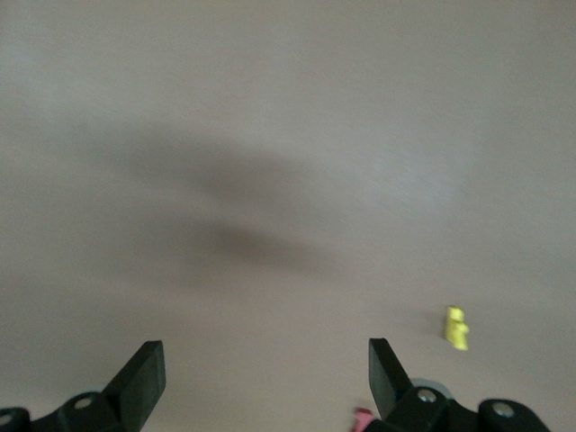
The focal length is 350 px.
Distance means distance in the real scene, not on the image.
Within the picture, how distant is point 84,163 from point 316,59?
22.8cm

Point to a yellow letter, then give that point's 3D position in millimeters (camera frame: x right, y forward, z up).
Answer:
(456, 328), at (158, 327, -105)

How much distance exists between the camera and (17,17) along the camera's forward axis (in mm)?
299

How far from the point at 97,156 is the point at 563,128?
0.415m

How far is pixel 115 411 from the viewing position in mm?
109

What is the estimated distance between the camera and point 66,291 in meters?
0.334

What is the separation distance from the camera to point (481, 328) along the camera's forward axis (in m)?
0.330

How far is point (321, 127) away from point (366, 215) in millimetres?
89

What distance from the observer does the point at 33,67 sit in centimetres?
30.4

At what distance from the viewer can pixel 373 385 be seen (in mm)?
140

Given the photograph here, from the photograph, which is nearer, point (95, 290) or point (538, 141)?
point (538, 141)

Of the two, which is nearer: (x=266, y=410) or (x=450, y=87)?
(x=450, y=87)

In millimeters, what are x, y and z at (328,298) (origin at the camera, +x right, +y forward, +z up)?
(37, 329, -76)

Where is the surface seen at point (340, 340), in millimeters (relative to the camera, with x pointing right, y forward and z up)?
(49, 335, -119)

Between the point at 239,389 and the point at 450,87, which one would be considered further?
the point at 239,389

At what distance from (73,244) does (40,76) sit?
15.2 cm

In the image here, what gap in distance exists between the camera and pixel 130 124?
0.310 metres

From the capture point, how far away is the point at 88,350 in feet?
1.121
